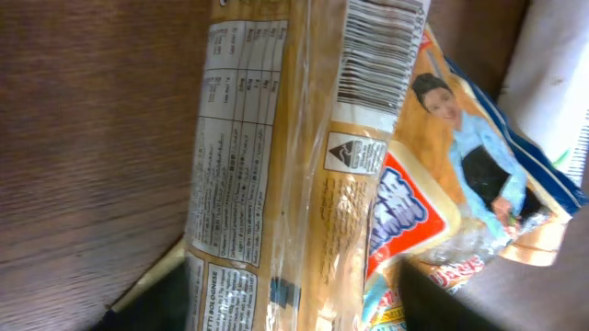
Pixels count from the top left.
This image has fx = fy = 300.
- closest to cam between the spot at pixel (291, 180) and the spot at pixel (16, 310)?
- The spot at pixel (291, 180)
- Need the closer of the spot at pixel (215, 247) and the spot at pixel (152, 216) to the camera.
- The spot at pixel (215, 247)
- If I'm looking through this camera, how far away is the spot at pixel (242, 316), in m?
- ~0.104 m
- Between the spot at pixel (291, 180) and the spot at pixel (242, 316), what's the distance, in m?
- ~0.052 m
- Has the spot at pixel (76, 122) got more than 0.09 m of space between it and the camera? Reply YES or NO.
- YES
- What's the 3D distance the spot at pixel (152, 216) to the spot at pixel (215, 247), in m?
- ~0.062 m
